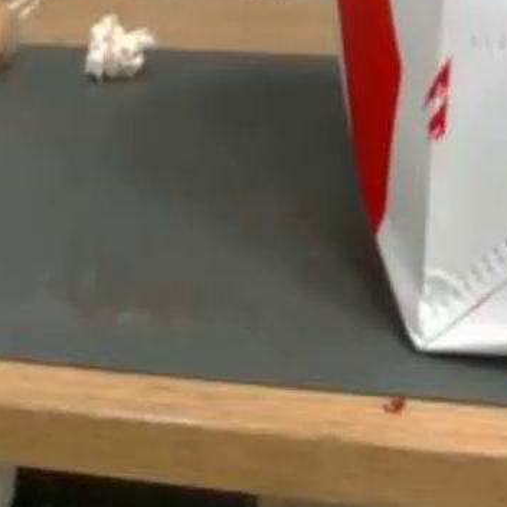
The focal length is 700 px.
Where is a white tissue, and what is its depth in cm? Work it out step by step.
Pixel: (115, 54)
Edges: (90, 41), (142, 64)
Size in pixels = √((142 − 90)² + (64 − 41)²) = 57 px
Real size ≈ 4.5 cm
Depth = focal length × real size ÷ size in pixels = 700 × 4.5 ÷ 57 = 55.3 cm
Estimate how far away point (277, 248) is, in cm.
35.4
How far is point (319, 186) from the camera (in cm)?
40.8
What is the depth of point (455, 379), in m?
0.27
